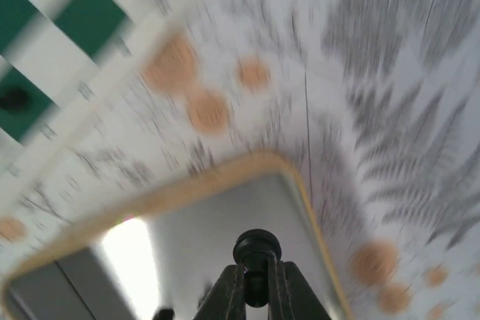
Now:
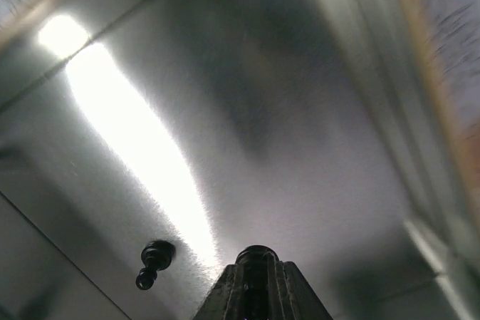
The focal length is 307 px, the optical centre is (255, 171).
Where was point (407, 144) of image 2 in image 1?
[323, 258]
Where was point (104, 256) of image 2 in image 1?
[123, 318]
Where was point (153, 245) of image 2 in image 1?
[160, 312]
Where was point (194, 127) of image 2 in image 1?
[203, 240]
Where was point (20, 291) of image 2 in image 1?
out of view
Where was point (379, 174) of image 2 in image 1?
[308, 274]
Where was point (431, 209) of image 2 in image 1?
[337, 296]
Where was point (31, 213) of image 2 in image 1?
[79, 285]
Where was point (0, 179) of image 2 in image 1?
[65, 261]
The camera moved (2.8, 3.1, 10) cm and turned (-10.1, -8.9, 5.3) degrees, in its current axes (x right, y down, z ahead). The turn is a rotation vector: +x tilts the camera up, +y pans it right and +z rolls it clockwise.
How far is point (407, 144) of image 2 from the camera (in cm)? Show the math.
Match in image 1: (323, 258)
Lens distortion: small
Without the rotation = (323, 258) rotated by (10.1, 8.9, -5.3) degrees = (378, 196)
Parallax in y = 196 - 144 = 52 px
Pixels from centre = 196 - 171 = 25 px
Depth = (focal length * move down - pixels from centre * move ahead) / parallax = (307 * 3.1 - 25 * 10) / 52 = (951.7 - 250) / 52 = 701.7 / 52 = 13.5 cm
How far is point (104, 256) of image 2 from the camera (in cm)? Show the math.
Match in image 1: (123, 318)
Lens distortion: small
Without the rotation = (123, 318) rotated by (10.1, 8.9, -5.3) degrees = (193, 259)
Parallax in x = 193 - 104 = 89 px
Pixels from centre = 193 - 255 = -62 px
Depth = (focal length * move right - pixels from centre * move ahead) / parallax = (307 * 2.8 - (-62) * 10) / 89 = (859.6 - (-620)) / 89 = 1479.6 / 89 = 16.6 cm
